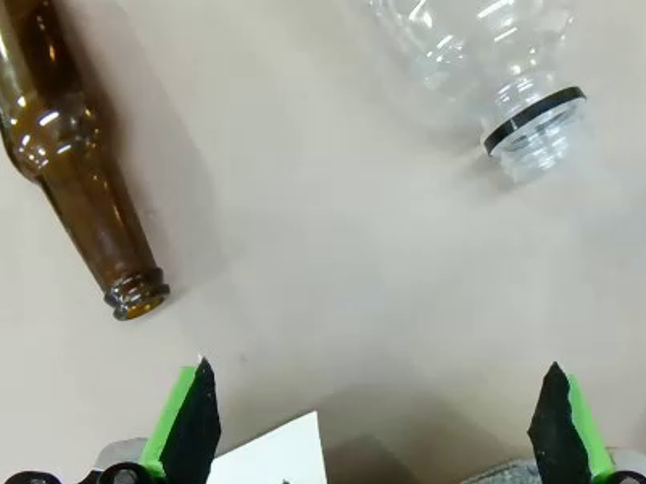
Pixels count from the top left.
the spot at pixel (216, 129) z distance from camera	26.1 cm
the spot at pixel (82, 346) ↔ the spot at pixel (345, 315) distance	12.9 cm
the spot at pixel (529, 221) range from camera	23.2 cm
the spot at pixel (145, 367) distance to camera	25.7 cm
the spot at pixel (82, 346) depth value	26.4 cm
